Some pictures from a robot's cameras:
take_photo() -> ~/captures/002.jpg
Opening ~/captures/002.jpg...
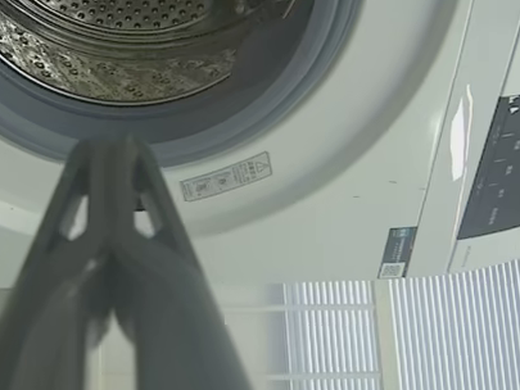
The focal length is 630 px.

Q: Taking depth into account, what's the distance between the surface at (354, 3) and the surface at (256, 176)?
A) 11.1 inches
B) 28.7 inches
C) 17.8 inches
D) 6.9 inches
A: D
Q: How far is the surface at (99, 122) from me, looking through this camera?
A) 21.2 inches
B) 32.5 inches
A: A
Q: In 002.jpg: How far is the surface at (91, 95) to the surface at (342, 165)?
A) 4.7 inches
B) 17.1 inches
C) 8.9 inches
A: C
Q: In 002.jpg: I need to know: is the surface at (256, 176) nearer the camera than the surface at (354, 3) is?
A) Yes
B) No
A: B
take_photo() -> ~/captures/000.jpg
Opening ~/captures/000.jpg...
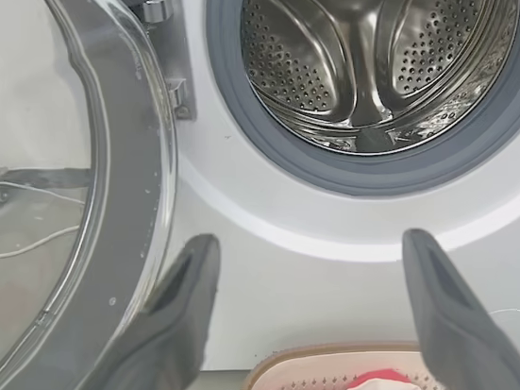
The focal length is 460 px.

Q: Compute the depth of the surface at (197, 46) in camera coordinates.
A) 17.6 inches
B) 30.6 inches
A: A
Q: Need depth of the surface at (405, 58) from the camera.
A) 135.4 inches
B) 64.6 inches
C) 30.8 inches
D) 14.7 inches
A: C
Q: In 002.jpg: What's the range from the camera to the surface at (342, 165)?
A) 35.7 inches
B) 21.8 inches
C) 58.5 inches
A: B
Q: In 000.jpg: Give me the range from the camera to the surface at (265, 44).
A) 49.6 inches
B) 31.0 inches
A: B
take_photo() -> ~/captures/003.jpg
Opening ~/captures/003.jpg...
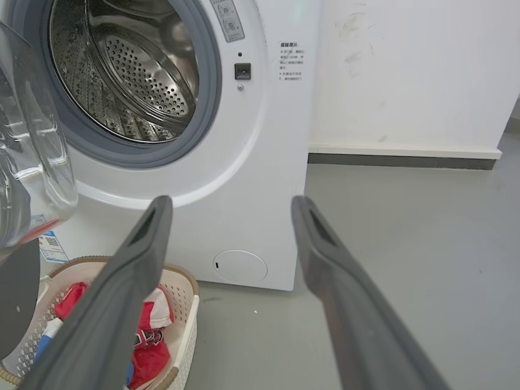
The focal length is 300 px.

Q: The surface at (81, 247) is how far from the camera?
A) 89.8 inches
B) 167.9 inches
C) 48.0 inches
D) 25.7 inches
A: D
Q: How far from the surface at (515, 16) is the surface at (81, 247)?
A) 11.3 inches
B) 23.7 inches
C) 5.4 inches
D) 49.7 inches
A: D
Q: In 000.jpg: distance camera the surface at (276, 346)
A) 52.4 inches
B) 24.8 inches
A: B
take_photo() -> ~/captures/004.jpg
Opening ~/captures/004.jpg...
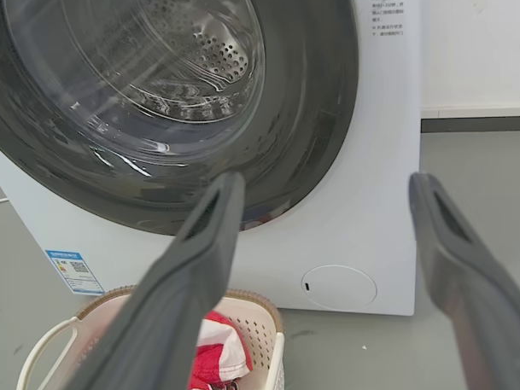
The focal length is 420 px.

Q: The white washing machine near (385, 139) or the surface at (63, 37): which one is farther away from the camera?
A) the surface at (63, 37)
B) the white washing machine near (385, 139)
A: A
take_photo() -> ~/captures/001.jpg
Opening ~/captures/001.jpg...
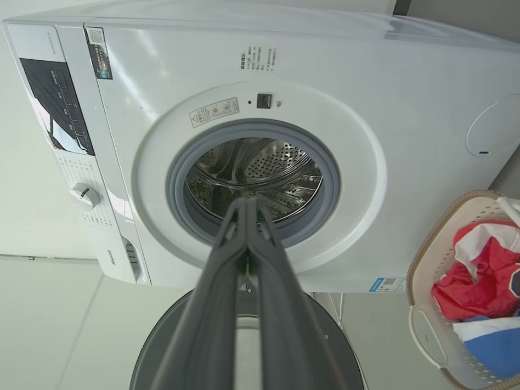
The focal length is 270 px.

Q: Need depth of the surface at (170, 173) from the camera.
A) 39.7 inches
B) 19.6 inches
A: B
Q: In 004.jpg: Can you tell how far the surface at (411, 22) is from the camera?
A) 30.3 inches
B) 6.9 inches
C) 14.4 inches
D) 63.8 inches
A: C
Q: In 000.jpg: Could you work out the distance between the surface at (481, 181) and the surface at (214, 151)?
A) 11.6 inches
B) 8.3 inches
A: A
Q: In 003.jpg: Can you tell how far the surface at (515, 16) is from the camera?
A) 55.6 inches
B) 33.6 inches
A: B
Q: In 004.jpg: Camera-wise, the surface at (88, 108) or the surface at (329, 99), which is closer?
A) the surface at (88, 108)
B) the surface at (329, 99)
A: B
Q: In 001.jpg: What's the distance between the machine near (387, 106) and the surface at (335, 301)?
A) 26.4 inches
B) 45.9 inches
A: B
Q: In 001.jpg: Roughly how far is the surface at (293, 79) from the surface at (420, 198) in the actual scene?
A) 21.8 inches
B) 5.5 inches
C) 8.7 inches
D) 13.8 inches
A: D
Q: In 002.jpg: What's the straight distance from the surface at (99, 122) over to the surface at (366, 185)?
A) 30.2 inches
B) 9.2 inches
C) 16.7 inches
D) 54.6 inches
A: B
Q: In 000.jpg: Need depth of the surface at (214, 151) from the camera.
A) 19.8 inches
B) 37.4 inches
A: A
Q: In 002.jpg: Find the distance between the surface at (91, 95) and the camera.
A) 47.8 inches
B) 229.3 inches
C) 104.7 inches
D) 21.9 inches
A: D
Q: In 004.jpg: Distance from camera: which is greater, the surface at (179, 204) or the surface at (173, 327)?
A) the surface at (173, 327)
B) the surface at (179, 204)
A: B
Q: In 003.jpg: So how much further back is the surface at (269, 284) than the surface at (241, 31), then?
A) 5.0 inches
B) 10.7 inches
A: B
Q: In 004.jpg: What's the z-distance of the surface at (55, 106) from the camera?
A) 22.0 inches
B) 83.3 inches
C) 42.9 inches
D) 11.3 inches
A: A
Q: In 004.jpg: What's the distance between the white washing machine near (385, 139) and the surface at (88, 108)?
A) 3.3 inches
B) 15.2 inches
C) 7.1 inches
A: B
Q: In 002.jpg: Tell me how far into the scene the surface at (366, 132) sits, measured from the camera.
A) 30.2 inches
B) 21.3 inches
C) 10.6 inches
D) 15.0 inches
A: B
